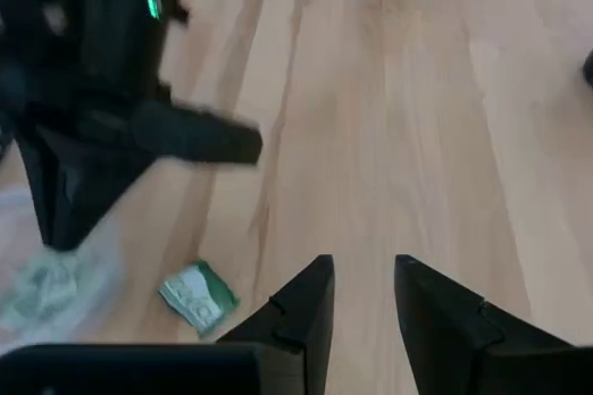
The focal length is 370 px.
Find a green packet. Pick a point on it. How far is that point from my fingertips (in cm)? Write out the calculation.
Where the fingertips would meet: at (363, 268), depth ≈ 10.9 cm
Green packet: at (194, 291), depth ≈ 24.0 cm
Forward = object depth − fingertip depth = 24.0 − 10.9 = 13.1 cm
Right of the fingertips ≈ -9.8 cm
Down from the fingertips ≈ 3.7 cm
Distance = √(forward² + right² + down²) = √(13.1² + (-9.8)² + 3.7²) = 16.8 cm
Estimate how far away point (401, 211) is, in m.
0.284
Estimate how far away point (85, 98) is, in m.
0.157
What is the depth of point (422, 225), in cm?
27.8
